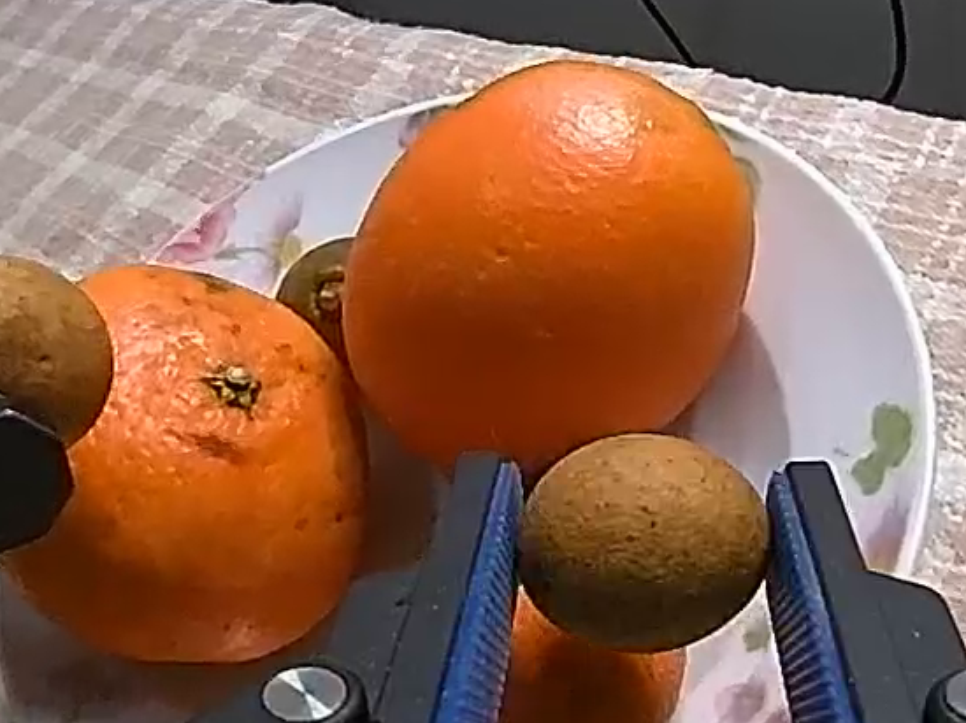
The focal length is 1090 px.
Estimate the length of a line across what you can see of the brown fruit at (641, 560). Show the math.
Real size ≈ 2.4 cm
Opposite edges: (633, 650), (653, 435)
Apparent size = sqrt((653 - 633)^2 + (650 - 435)^2) = 216 px
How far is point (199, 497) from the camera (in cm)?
15.3
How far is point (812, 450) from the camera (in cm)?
17.2
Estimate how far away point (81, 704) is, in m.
0.160
